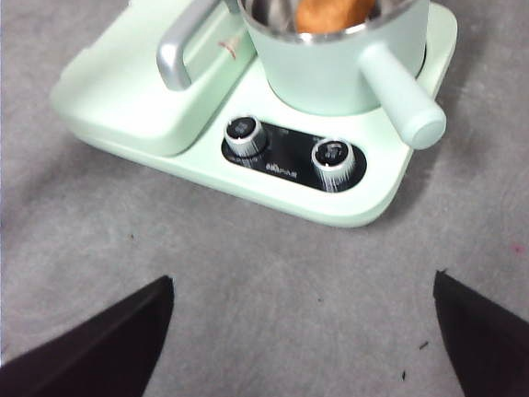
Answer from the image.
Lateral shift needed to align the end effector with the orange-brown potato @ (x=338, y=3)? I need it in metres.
0.028 m to the right

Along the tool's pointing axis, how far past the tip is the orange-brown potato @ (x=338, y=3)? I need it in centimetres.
25.2 cm

